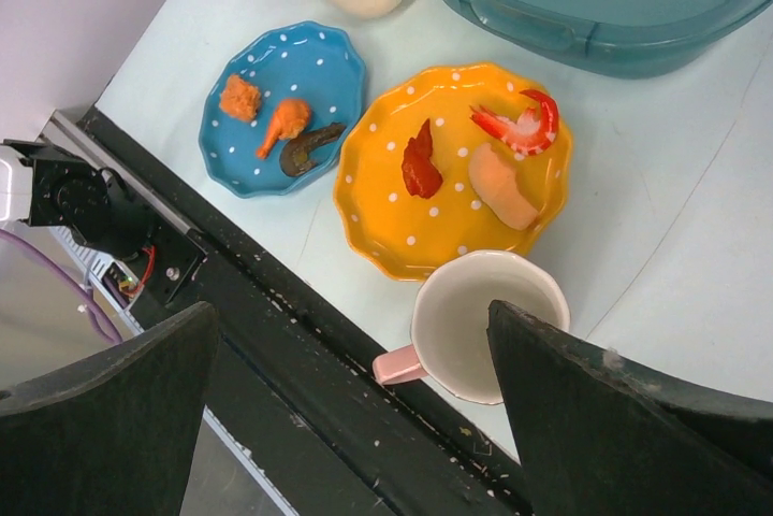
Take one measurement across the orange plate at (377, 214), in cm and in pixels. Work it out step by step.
Physical size ≈ 19.5 cm
Opposite edges: (334, 196), (570, 138)
Size in the image = √((570 − 334)² + (196 − 138)²) = 243 px
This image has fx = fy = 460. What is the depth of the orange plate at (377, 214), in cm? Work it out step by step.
Depth = focal length × physical size / size in the image = 460 × 19.5 / 243 = 36.9 cm
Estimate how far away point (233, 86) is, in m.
0.48
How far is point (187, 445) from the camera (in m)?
0.12
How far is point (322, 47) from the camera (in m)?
0.48
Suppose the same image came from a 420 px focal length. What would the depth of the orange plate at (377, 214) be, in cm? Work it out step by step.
Depth = focal length × physical size / size in the image = 420 × 19.5 / 243 = 33.7 cm
